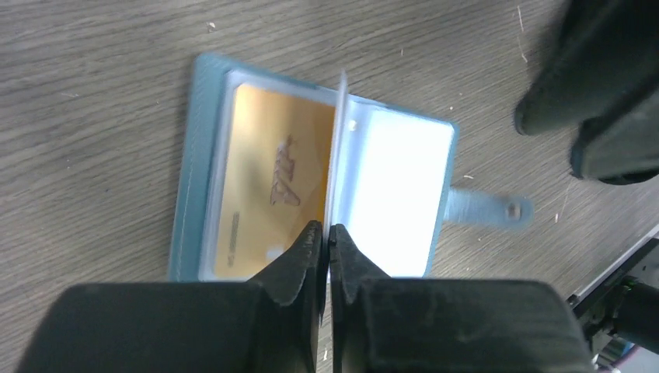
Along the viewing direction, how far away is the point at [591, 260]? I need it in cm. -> 33.7
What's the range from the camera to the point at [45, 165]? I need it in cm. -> 12.6
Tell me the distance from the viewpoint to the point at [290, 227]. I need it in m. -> 0.171
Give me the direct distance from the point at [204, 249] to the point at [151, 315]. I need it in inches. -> 5.2
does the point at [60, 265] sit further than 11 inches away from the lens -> Nope.
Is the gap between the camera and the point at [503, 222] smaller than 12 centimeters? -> Nope.
